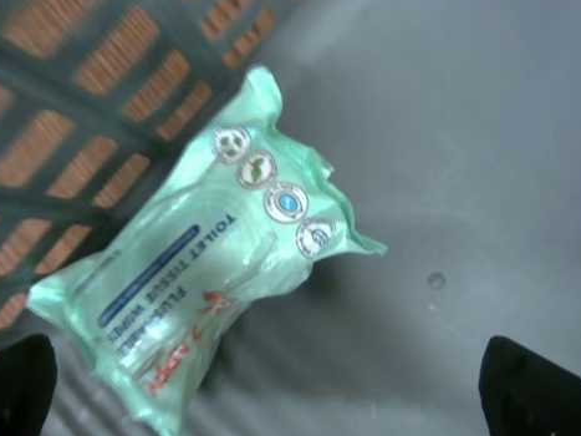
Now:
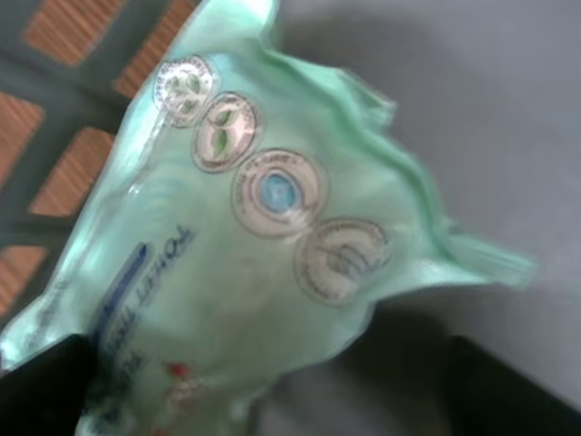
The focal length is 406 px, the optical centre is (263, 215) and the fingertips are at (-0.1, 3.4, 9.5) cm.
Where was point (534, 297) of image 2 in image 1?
[390, 270]
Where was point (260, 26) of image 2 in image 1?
[267, 113]
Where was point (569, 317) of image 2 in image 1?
[405, 281]
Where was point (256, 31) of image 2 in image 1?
[266, 116]
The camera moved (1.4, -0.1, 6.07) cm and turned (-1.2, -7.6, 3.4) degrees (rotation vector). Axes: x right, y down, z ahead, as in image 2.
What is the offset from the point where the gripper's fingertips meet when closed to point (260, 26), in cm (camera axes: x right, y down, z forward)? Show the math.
In image 1: (267, 113)
Lens distortion: small
With the camera's turn undone = (267, 113) rotated by (1.2, 7.6, -3.4) degrees = (315, 101)
Parallax in y = 101 − 26 = 75 px
Pixels from centre = 101 − 215 = -114 px
Depth = (focal length × move down − pixels from centre × move ahead) / parallax = (406 × (-0.1) − (-114) × 6.07) / 75 = (-40.6 − (-691.98)) / 75 = 651.38 / 75 = 8.7 cm
Right of the camera = (x − centre x) × depth / focal length = (260 − 263) × 8.7 / 406 = -0.1 cm
Down from the camera = (y − centre y) × depth / focal length = (26 − 215) × 8.7 / 406 = -4.0 cm
From the fingertips = (right, down, depth) − fingertips = (-0.1, -4.0, 8.7) − (-0.1, 3.4, 9.5) = (0.0, -7.4, -0.8) cm
Would the fingertips close on that exact spot? no
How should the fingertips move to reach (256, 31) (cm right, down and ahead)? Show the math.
In image 1: (266, 116)
Lens distortion: small
With the camera's turn undone = (266, 116) rotated by (1.2, 7.6, -3.4) degrees = (314, 104)
Parallax in y = 104 − 31 = 73 px
Pixels from centre = 104 − 215 = -111 px
Depth = (focal length × move down − pixels from centre × move ahead) / parallax = (406 × (-0.1) − (-111) × 6.07) / 73 = (-40.6 − (-673.77)) / 73 = 633.17 / 73 = 8.7 cm
Right of the camera = (x − centre x) × depth / focal length = (256 − 263) × 8.7 / 406 = -0.1 cm
Down from the camera = (y − centre y) × depth / focal length = (31 − 215) × 8.7 / 406 = -3.9 cm
From the fingertips = (right, down, depth) − fingertips = (-0.1, -3.9, 8.7) − (-0.1, 3.4, 9.5) = (0.0, -7.3, -0.8) cm
Would the fingertips close on that exact spot? no
